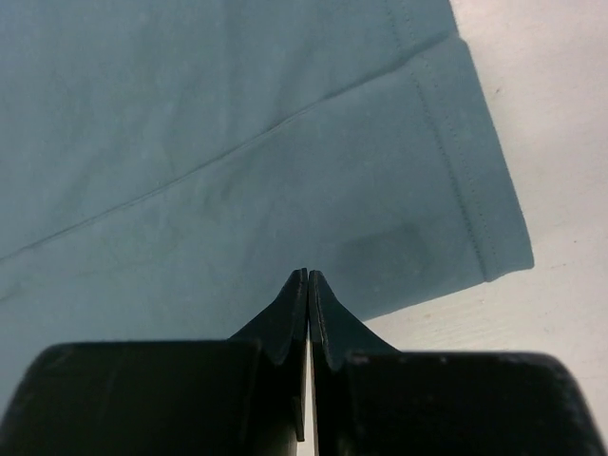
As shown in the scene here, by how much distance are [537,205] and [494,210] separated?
33mm

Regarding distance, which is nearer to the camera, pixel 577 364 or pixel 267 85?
pixel 267 85

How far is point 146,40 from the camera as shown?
0.165 metres

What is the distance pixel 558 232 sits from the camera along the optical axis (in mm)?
176

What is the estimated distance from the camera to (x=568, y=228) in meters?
0.175

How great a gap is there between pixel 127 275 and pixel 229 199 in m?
0.070

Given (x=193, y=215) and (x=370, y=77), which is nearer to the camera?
(x=370, y=77)

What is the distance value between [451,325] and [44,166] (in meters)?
0.220

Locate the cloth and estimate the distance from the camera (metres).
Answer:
(237, 142), 0.175 metres

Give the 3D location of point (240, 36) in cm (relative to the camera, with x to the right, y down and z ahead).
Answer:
(-3.1, -8.6, 16.2)

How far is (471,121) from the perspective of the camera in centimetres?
15.3

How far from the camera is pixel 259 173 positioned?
17.6 cm

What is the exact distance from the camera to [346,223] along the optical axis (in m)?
0.180

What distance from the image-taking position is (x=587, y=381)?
19.6 cm

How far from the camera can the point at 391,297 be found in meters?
0.184

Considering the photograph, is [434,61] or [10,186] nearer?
[434,61]

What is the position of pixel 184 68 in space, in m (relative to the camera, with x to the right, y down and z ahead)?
(-0.057, -0.074, 0.167)

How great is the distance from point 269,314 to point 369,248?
0.304 ft
